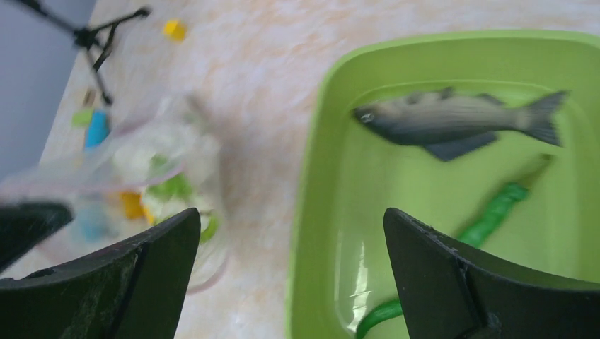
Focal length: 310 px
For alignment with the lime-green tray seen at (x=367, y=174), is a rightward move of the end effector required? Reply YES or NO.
YES.
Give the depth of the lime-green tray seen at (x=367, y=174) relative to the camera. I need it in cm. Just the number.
37.7
